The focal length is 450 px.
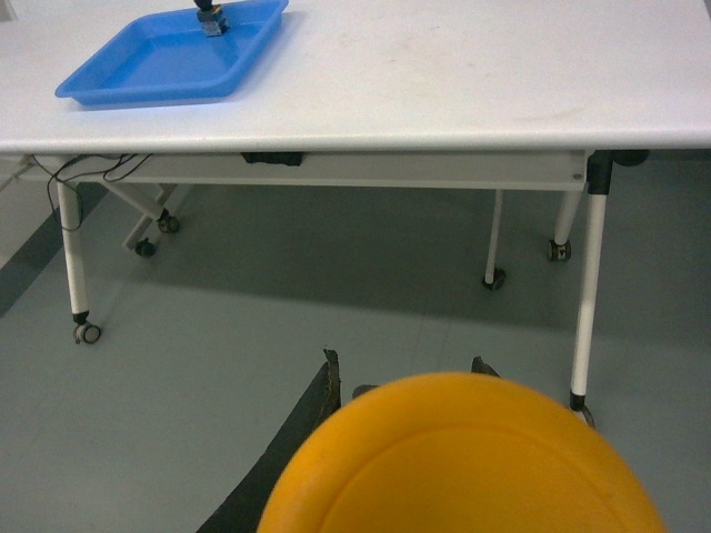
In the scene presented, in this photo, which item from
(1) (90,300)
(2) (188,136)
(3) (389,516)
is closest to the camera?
(3) (389,516)

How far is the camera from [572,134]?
1.400 ft

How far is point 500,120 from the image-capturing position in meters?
0.456

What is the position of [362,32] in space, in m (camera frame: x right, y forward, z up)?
(-0.002, 0.628, 0.349)

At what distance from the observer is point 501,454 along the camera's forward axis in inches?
2.54

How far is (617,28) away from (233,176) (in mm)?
594

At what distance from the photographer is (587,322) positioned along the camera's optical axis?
845 millimetres

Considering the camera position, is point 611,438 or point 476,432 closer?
point 476,432

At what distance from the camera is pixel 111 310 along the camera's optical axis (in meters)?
1.400

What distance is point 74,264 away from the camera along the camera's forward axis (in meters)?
1.250

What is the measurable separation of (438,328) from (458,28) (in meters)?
0.720

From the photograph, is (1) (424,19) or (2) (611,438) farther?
(2) (611,438)

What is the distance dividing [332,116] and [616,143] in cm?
30.2

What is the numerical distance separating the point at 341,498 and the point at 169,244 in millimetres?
1614

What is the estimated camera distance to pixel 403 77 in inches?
21.25

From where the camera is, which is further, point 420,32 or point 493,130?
point 420,32

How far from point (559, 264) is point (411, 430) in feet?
3.976

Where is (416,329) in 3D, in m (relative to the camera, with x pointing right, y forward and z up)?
(0.133, 1.143, -0.133)

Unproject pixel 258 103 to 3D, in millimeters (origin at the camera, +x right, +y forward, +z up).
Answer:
(-138, 576, 226)

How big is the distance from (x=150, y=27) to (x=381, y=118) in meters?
0.535

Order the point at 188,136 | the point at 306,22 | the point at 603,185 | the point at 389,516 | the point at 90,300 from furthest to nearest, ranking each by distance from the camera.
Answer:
the point at 90,300, the point at 603,185, the point at 306,22, the point at 188,136, the point at 389,516

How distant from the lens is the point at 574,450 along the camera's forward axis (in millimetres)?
64

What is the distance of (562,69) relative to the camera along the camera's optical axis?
1.586 ft
